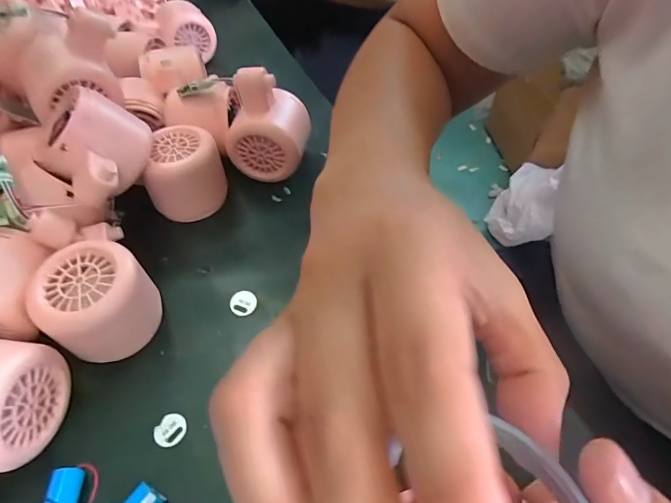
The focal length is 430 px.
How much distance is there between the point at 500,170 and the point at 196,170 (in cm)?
144.5

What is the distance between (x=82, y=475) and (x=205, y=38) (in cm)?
42.0

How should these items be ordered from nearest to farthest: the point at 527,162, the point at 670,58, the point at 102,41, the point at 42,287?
the point at 670,58, the point at 42,287, the point at 102,41, the point at 527,162

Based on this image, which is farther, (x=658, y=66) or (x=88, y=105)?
(x=88, y=105)

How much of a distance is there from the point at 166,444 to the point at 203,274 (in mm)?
107

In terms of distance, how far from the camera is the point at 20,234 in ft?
0.797

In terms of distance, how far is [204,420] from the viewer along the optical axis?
9.08 inches

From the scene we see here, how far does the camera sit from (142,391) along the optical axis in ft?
0.791

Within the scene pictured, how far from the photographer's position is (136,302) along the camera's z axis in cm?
23.2

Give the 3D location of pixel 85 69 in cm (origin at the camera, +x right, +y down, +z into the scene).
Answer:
(-16.7, -12.1, 27.9)

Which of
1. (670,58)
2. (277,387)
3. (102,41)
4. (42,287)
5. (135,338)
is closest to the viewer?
(277,387)

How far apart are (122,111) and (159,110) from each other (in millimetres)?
63

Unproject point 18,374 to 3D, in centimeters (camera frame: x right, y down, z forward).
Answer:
(-14.9, 5.8, 19.9)

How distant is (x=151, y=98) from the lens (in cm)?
34.0

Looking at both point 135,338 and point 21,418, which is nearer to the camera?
point 21,418

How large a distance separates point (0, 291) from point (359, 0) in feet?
2.055

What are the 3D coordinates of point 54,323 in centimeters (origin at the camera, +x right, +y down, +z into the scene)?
(-14.4, 3.7, 21.7)

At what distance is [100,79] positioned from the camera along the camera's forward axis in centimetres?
28.9

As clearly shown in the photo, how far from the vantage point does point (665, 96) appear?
168 millimetres

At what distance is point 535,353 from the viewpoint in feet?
0.432

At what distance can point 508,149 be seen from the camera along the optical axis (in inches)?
59.73

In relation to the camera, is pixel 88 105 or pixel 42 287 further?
pixel 88 105

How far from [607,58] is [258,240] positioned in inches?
8.83
